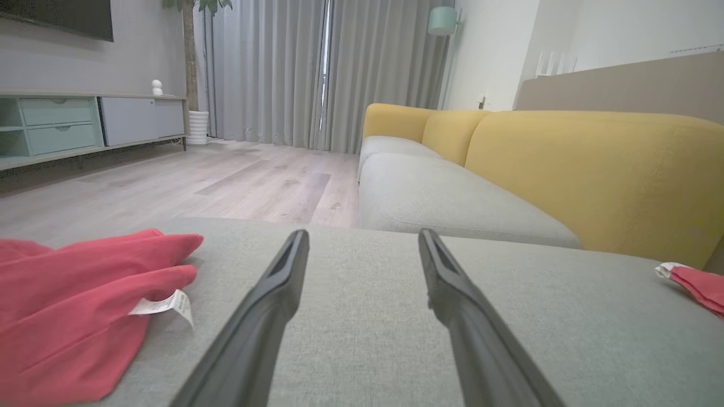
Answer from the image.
**Question:** Find the distance between the point at (129, 204) and the camera.
**Answer:** 5 ft

**Question:** Tell me the distance from the viewpoint to the point at (567, 79).
**Answer:** 4 ft

**Question:** Compare the depth of the point at (500, 225) and the point at (168, 130); which is closer to the camera?
**Answer:** the point at (500, 225)

**Question:** What's the z-distance of the point at (134, 125) from the camera?
**Answer:** 6 ft

**Question:** In the actual world, the point at (586, 320) is how far from the point at (168, 130)?
**Answer:** 10 ft

**Question:** Where along the depth axis is the point at (586, 320), counting from the camera?
**Answer:** 1 ft

**Question:** dist the point at (134, 125) to the point at (567, 79)?
**Answer:** 9 ft

